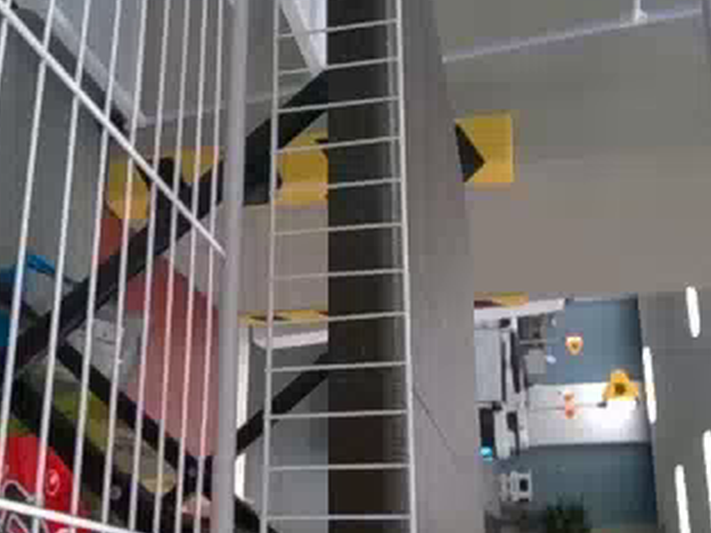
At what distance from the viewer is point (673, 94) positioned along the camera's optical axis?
160.6cm

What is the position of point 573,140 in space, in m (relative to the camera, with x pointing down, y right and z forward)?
(-0.217, 0.376, 1.616)

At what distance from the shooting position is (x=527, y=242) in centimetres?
196.6

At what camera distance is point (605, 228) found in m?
1.90

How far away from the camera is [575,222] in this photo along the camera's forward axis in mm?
1874

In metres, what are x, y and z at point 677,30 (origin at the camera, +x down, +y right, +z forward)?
(-0.409, 0.560, 1.648)

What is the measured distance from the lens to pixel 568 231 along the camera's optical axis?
6.258ft

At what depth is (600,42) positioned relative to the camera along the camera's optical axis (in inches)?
65.94

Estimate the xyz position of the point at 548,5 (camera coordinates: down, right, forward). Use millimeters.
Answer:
(-477, 351, 1730)

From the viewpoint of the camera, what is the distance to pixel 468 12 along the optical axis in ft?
5.79

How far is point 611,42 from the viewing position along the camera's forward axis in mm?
1671

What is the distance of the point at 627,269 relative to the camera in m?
2.11
